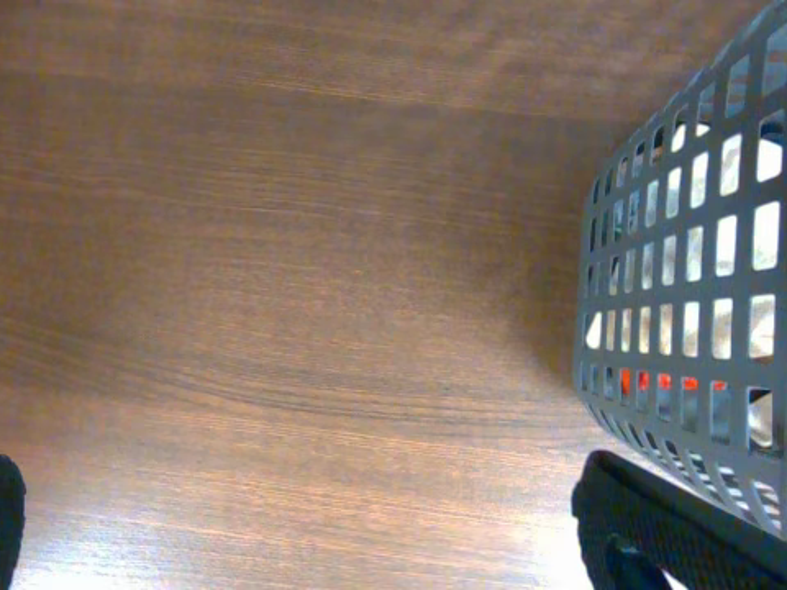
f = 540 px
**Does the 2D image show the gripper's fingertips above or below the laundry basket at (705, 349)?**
In the 2D image, the gripper's fingertips are below the laundry basket at (705, 349).

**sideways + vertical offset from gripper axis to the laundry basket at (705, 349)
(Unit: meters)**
It's 0.163 m right and 0.045 m down.

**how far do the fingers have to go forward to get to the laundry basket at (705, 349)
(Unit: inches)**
The laundry basket at (705, 349) is 4.6 in ahead.

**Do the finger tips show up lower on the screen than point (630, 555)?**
No.

